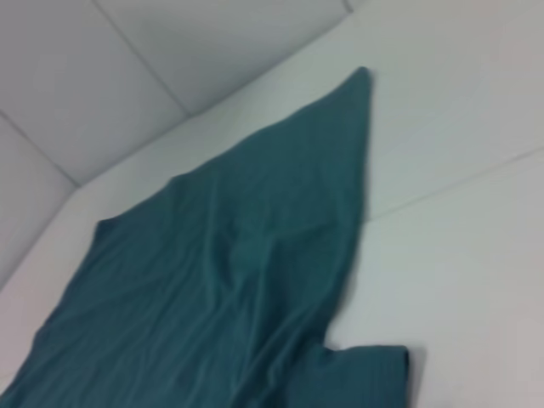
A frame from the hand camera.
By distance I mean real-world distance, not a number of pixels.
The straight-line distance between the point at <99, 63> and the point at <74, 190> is 37.5 cm.
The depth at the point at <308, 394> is 33.5 cm.
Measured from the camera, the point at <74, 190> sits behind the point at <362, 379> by 97.9 cm.
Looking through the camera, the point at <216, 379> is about 41.1 cm away.
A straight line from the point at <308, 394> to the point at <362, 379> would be 4.1 cm long.
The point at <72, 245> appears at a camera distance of 96.1 cm.
